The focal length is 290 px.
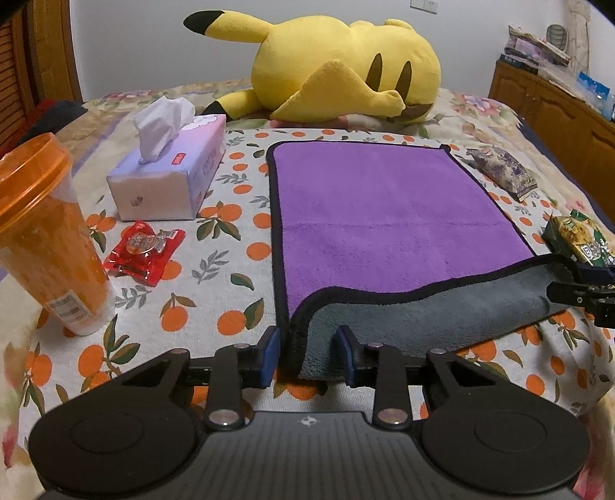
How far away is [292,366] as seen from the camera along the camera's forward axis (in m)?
0.151

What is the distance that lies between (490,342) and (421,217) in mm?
148

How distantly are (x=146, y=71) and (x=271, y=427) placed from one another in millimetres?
1791

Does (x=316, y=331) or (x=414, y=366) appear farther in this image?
(x=316, y=331)

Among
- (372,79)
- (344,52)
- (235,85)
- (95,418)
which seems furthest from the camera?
(235,85)

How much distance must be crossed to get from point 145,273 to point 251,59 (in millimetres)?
1505

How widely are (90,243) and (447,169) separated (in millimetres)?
439

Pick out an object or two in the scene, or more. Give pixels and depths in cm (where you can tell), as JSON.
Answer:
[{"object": "tissue box", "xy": [168, 180], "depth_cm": 22.6}, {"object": "towel", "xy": [384, 203], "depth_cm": 29.4}, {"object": "yellow plush toy", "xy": [338, 69], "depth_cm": 36.1}, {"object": "bed", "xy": [238, 239], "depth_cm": 24.8}, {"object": "orange cup", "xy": [50, 239]}, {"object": "red sweet wrapper", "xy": [143, 250], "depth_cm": 21.2}]

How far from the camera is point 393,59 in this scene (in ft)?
1.391

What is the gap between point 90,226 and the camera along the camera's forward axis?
0.789 feet

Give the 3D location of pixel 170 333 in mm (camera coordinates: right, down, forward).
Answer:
(-98, 47, 180)

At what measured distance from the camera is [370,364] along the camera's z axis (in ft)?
0.323

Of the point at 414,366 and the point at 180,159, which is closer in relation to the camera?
the point at 414,366

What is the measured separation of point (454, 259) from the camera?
24.6 centimetres

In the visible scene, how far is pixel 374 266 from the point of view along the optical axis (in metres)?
0.231

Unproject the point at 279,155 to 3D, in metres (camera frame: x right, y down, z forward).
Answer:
(-0.040, -0.144, 0.351)

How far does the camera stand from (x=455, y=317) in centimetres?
18.3

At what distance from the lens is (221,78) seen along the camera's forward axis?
1.264 metres
